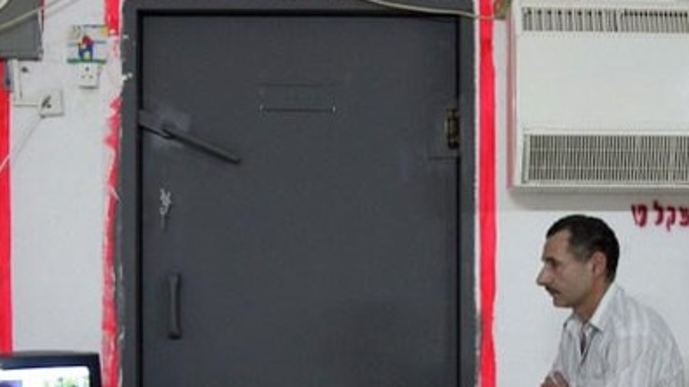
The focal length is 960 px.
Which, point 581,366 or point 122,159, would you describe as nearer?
point 581,366

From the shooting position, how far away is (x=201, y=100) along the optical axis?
9.87 ft

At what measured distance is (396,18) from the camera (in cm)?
303

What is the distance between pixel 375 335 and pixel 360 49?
898 millimetres

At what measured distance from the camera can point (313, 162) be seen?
119 inches

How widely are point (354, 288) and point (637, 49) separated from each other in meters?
1.11

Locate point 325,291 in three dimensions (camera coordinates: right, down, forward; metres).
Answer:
(-0.06, 0.31, 3.00)

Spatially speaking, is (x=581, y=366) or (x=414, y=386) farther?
(x=414, y=386)

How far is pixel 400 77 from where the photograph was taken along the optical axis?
119 inches

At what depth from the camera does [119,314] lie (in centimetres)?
295

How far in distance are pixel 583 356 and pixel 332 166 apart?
0.97 meters

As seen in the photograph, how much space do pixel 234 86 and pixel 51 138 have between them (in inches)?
23.2

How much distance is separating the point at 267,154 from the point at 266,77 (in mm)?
241

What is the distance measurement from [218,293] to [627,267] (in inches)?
50.1

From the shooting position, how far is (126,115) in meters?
2.96

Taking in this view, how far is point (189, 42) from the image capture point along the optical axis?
9.91ft

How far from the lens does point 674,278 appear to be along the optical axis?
9.86 feet

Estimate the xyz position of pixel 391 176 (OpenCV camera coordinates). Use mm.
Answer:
(147, -52, 3018)

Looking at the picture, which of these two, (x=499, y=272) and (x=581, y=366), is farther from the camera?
(x=499, y=272)

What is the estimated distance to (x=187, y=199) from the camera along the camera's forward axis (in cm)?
300

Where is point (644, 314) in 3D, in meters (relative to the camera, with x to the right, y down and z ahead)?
(0.74, 0.30, 2.39)
